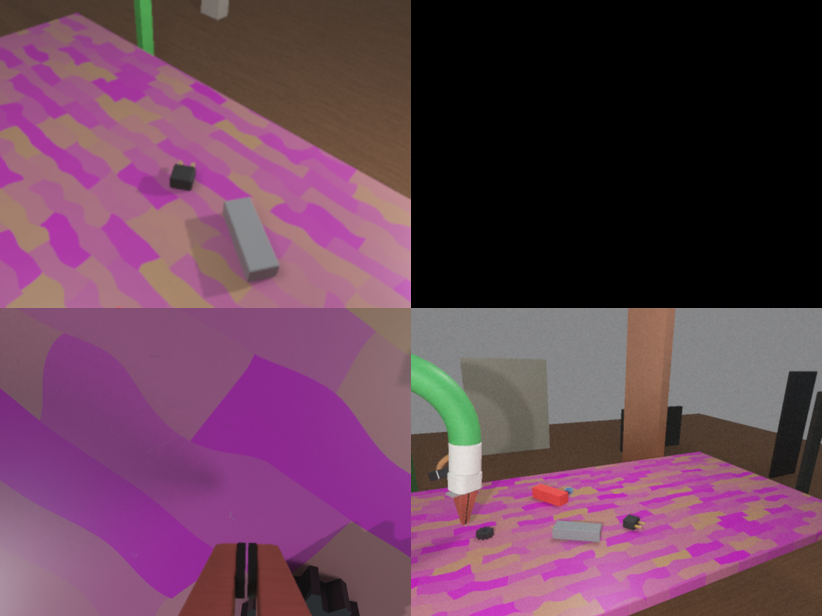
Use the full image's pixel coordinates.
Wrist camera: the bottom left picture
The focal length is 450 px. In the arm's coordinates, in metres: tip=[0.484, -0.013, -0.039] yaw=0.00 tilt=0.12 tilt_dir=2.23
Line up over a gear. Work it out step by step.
Gear: pixel (321, 609)
Going straight down, the gripper lands at: (254, 498)
Error right in the picture ≈ 0.024 m
Error up in the picture ≈ -0.031 m
Picture right, in the arm's axes = (cos(yaw), sin(yaw)) = (cos(0.00), sin(0.00)) = (1.000, 0.000)
Picture up, in the arm's axes = (-sin(yaw), cos(yaw)) = (0.000, 1.000)
Move = error right · picture right + error up · picture up = 0.024 · (1.000, 0.000) + (-0.031) · (0.000, 1.000) = (0.024, -0.031) m
Goal = tip + move = (0.484, -0.013) + (0.024, -0.031) = (0.508, -0.044) m
Length of the move = √(0.024² + (-0.031)²) = 0.039 m
Lined up before the move (within 0.02 m)? 0.039 ≥ 0.02, so no
